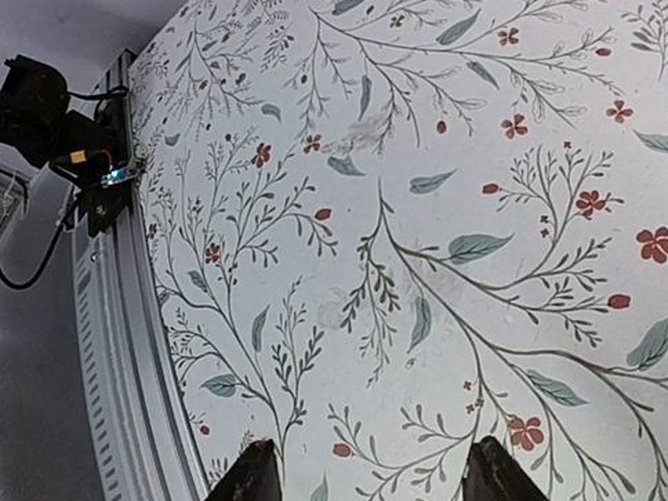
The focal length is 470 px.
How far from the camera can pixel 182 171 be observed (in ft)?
1.251

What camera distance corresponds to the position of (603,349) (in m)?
0.166

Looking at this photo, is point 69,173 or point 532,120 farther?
point 69,173

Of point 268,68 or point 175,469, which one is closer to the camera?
point 175,469

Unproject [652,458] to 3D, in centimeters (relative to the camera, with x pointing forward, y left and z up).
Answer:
(14.1, -12.0, -8.3)

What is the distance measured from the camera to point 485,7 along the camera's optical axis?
0.829 feet

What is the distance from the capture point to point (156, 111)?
1.496 ft

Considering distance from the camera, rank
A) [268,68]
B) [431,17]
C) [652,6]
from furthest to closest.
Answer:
[268,68] > [431,17] > [652,6]

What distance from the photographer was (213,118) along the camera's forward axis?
0.383 meters

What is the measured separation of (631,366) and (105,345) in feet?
1.257

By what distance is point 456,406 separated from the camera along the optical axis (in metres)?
0.196

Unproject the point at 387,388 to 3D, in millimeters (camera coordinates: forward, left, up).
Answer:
(218, -25, -66)

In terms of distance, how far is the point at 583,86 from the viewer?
0.664 feet

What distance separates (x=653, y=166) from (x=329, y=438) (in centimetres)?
20.3

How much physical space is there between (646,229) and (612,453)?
9.4cm

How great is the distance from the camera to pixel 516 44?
0.760ft

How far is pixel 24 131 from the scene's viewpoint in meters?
0.385

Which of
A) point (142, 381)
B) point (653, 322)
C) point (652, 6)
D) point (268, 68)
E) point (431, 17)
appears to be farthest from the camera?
point (268, 68)

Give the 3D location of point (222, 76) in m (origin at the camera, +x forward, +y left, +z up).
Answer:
(0.398, 0.102, 0.155)

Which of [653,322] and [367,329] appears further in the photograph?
[367,329]

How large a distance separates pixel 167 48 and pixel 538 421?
532 mm

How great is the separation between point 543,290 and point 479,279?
3.1cm

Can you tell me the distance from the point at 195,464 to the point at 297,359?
10.8cm
